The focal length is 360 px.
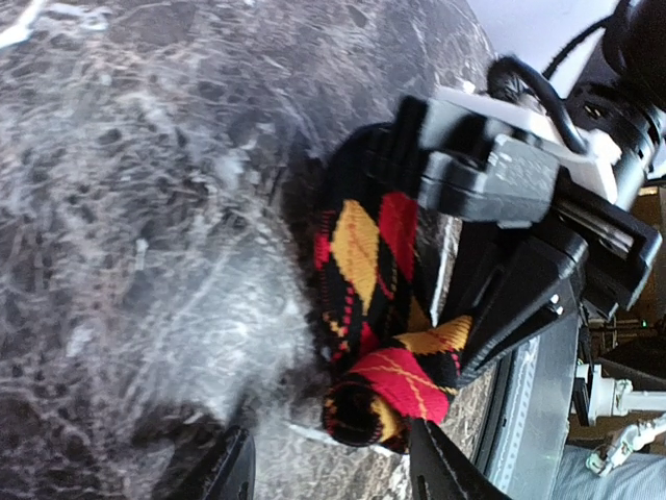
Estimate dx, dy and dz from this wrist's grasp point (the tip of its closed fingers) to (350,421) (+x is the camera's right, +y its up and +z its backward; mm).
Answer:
(7, -4, -21)

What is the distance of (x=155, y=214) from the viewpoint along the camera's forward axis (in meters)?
0.094

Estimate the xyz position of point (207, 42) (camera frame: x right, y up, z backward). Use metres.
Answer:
(-0.041, 0.075, -0.108)

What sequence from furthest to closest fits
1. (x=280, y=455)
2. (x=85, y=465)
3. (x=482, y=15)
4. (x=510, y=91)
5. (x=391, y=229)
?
(x=482, y=15), (x=391, y=229), (x=280, y=455), (x=510, y=91), (x=85, y=465)

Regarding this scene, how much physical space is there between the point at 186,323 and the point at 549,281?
124mm

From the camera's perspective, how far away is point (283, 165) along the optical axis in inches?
5.03

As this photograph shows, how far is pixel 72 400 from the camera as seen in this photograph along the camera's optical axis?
71 millimetres

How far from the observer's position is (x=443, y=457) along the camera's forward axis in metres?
0.068

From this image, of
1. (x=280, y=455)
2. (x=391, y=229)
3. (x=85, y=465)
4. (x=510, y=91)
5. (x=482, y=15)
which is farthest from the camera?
(x=482, y=15)

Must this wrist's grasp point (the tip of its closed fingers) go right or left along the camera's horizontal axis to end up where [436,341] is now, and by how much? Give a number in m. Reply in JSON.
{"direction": "right", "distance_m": 0.043}

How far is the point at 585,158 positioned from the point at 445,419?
17.0cm

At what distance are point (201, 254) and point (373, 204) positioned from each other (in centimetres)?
7.3

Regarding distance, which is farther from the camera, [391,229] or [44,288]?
[391,229]

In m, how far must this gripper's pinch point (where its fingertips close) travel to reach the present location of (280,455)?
0.032

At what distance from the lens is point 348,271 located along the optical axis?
13.2cm

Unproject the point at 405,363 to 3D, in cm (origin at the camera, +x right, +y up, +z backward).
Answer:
(3.0, -4.1, -12.4)

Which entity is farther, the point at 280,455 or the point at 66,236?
the point at 280,455

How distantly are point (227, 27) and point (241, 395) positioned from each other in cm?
13.2

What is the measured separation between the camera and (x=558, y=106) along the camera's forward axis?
0.070 m

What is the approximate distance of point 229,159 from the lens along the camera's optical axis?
0.368ft

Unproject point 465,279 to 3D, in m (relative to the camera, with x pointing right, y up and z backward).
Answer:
(0.060, -0.012, -0.143)

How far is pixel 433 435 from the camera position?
78 mm

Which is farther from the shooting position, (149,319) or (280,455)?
(280,455)

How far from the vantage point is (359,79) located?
0.166 meters

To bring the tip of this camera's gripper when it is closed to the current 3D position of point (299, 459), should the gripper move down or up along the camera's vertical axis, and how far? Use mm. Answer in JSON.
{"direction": "down", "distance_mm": 23}

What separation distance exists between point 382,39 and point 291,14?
0.242 feet

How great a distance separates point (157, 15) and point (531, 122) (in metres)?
0.119
